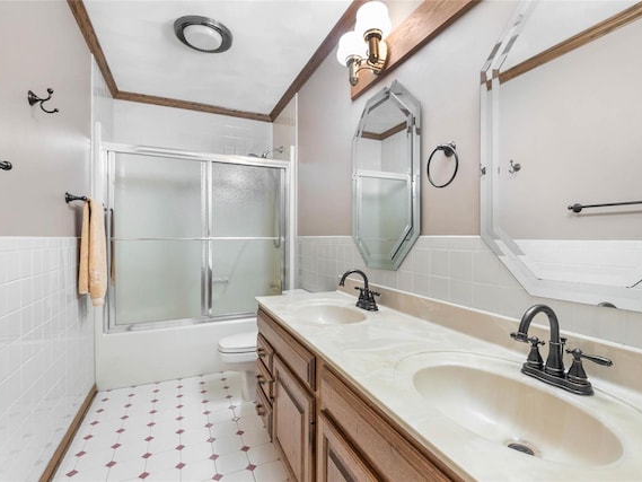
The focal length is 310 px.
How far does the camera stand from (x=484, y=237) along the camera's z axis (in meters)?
1.05

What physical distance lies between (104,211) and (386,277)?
6.75ft

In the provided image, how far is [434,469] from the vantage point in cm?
53

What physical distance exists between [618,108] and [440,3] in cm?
82

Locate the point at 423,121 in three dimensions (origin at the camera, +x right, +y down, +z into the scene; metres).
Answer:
(0.45, -0.52, 1.33)

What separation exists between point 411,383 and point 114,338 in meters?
2.37

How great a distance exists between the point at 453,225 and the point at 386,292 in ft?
1.63

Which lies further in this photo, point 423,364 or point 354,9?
point 354,9

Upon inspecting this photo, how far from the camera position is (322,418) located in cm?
95

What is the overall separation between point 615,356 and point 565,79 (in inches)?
28.2

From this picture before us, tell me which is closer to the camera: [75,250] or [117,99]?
[75,250]

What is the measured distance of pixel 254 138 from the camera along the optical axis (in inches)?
137

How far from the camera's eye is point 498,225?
3.32ft

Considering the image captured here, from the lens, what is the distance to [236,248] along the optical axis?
2800mm

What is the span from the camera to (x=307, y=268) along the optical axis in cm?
256

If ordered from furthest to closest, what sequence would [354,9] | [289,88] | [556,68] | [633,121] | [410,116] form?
[289,88]
[354,9]
[410,116]
[556,68]
[633,121]

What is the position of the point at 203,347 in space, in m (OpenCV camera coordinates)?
(-0.95, 0.86, 2.55)

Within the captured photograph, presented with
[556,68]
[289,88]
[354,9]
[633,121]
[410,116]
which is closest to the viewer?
[633,121]

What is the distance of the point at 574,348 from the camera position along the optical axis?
0.79 metres

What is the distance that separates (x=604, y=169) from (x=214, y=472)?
6.20 feet

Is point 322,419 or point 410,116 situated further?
point 410,116

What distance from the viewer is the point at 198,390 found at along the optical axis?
2.30 meters

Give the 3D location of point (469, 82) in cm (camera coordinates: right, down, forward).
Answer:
(54, -57, 112)
